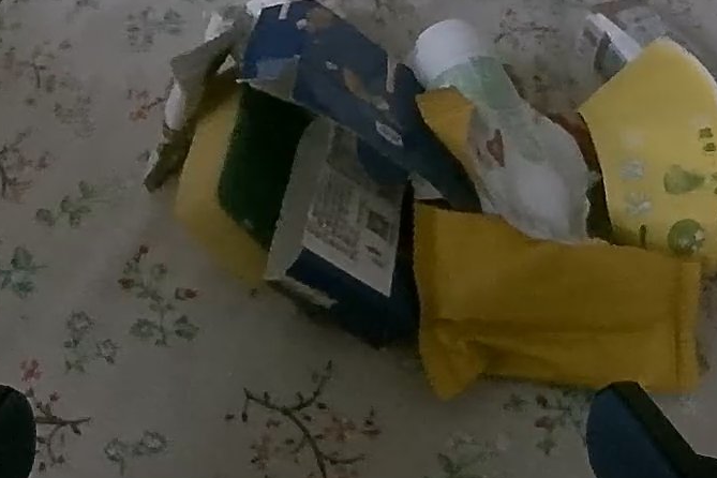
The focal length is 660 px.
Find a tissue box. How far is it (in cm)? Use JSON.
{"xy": [343, 227], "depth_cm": 24.2}
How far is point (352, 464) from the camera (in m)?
0.227
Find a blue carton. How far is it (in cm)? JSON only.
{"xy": [308, 54], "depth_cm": 25.1}
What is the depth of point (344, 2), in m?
0.395
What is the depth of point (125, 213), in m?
0.306
